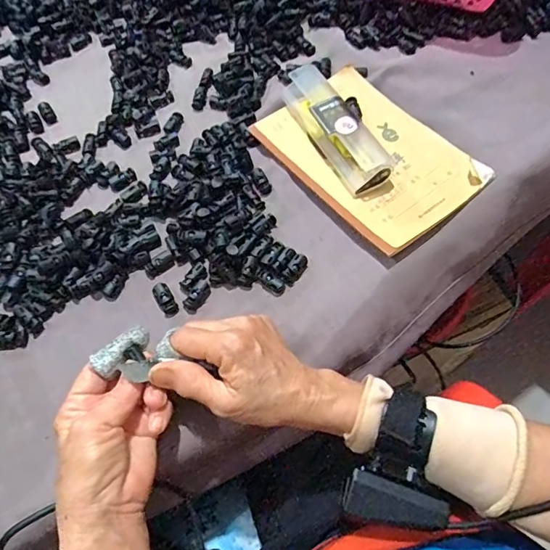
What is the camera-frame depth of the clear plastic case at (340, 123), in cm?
46.7
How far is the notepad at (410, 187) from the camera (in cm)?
47.1
